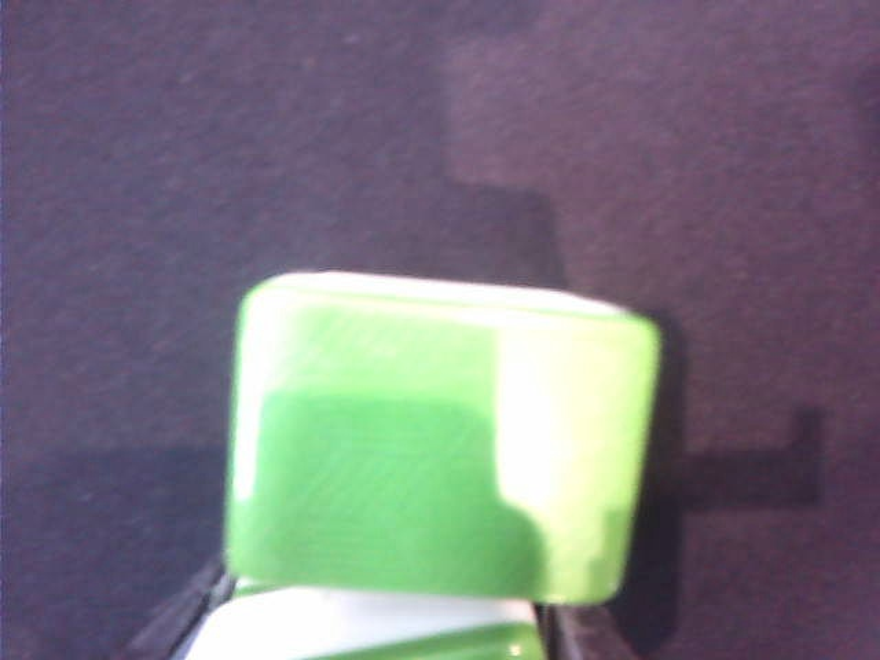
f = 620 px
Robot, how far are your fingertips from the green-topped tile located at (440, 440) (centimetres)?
~4 centimetres.
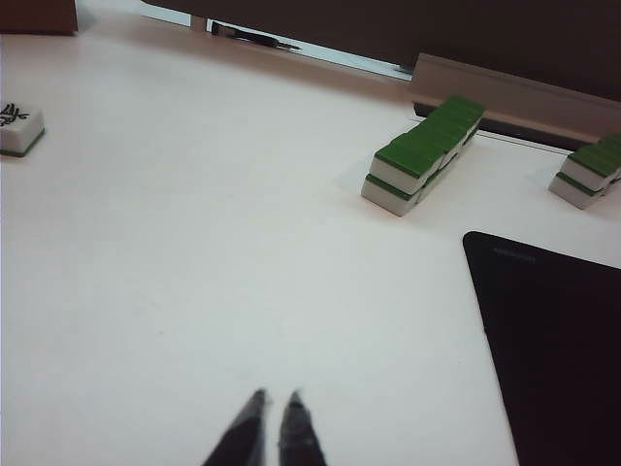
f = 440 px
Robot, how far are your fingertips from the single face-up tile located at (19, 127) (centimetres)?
~33 centimetres.
